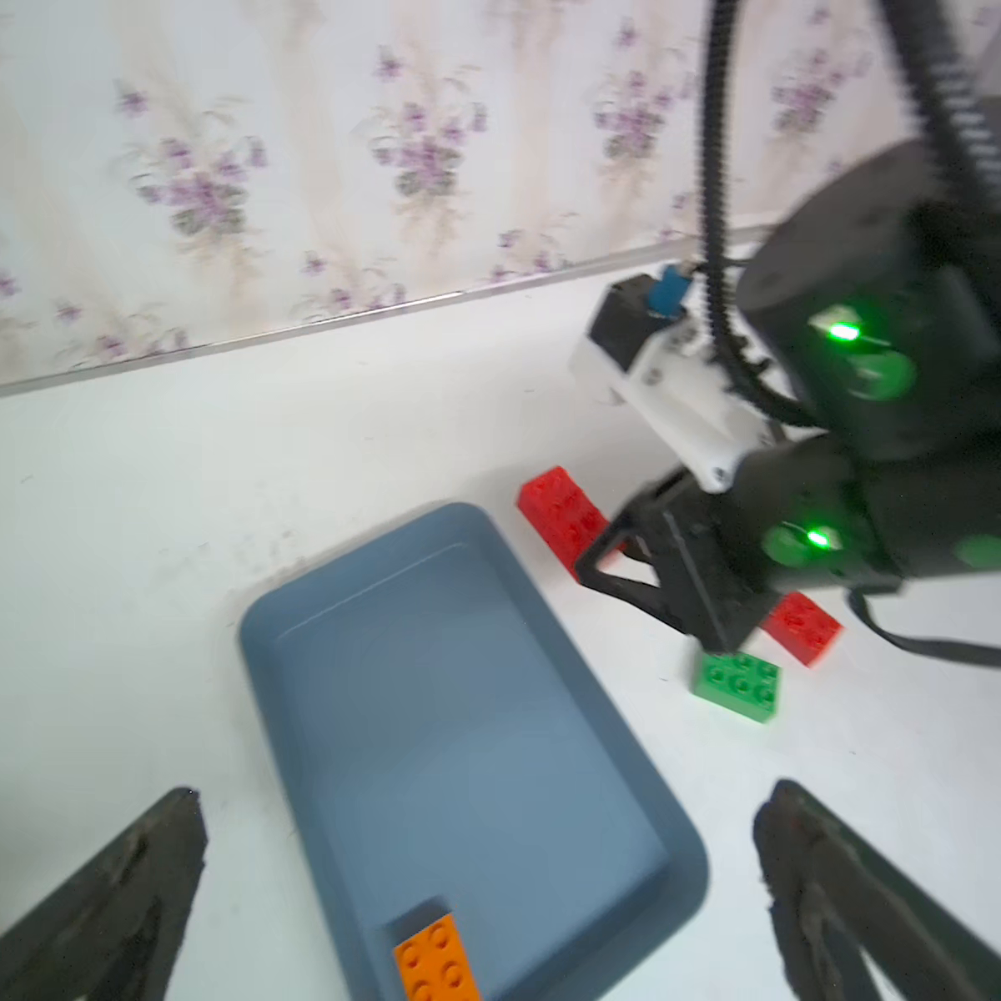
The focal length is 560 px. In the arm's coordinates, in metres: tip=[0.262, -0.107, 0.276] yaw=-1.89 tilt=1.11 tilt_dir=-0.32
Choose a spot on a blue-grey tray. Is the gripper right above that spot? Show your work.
Blue-grey tray: pixel (481, 797)
Going straight down, the gripper lands at: (485, 899)
Gap right in the picture ≈ -0.002 m
Gap up in the picture ≈ 0.049 m
Picture right, in the arm's axes = (cos(yaw), sin(yaw)) = (cos(-1.89), sin(-1.89)) = (-0.314, -0.949)
Picture up, in the arm's axes = (-sin(yaw), cos(yaw)) = (0.949, -0.314)
Move = gap right × picture right + gap up × picture up = -0.002 × (-0.314, -0.949) + 0.049 × (0.949, -0.314) = (0.047, -0.013) m
Target = tip + move = (0.262, -0.107) + (0.047, -0.013) = (0.309, -0.120) m
Distance to move = √(0.047² + (-0.013)²) = 0.049 m
Lined up (within 0.02 m)? 0.049 ≥ 0.02, so no
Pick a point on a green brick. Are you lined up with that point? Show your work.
Green brick: pixel (737, 679)
Going straight down, the gripper lands at: (485, 899)
Gap right in the picture ≈ 0.162 m
Gap up in the picture ≈ 0.109 m
Picture right, in the arm's axes = (cos(yaw), sin(yaw)) = (cos(-1.89), sin(-1.89)) = (-0.314, -0.949)
Picture up, in the arm's axes = (-sin(yaw), cos(yaw)) = (0.949, -0.314)
Move = gap right × picture right + gap up × picture up = 0.162 × (-0.314, -0.949) + 0.109 × (0.949, -0.314) = (0.053, -0.188) m
Target = tip + move = (0.262, -0.107) + (0.053, -0.188) = (0.315, -0.295) m
Distance to move = √(0.053² + (-0.188)²) = 0.195 m
Lined up (within 0.02 m)? 0.195 ≥ 0.02, so no
